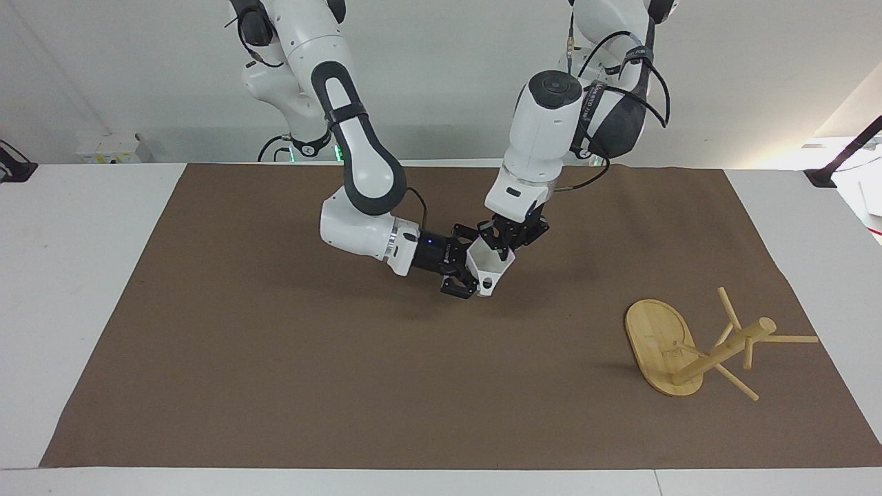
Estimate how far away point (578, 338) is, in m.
0.94
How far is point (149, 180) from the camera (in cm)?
118.4
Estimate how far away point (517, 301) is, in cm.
99.0
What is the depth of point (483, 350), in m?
0.92
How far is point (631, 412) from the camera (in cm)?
84.1
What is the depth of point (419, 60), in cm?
162.7
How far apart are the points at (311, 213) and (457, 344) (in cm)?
53.4
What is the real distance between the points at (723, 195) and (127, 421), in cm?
153.6
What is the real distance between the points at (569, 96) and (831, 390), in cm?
88.6
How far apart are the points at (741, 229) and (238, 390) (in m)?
1.28
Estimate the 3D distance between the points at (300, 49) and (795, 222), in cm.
130.7
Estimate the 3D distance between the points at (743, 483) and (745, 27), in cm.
158.1
